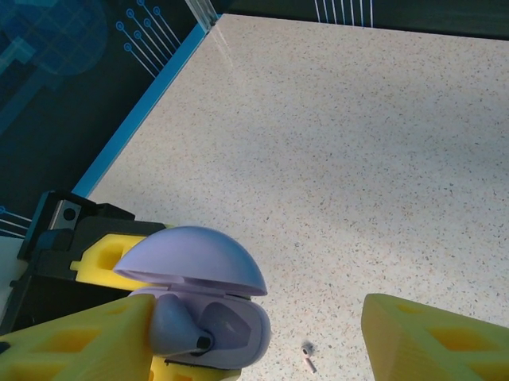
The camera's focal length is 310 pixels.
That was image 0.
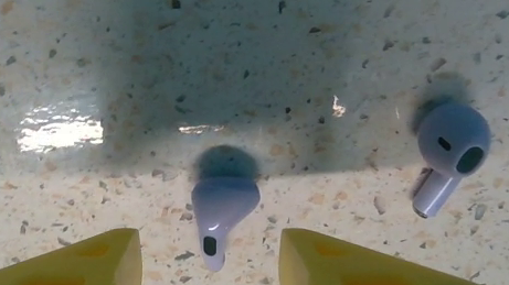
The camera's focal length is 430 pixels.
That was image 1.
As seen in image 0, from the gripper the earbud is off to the left.
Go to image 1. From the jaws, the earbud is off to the right as seen in the photo.
